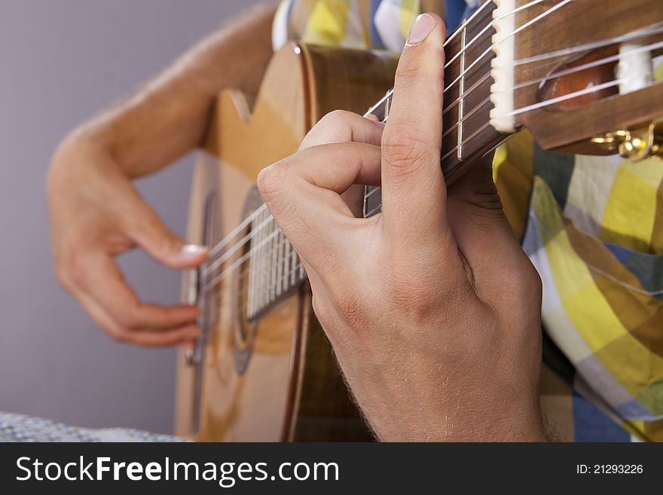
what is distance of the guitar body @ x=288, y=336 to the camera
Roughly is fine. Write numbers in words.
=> Seven hundred forty millimetres
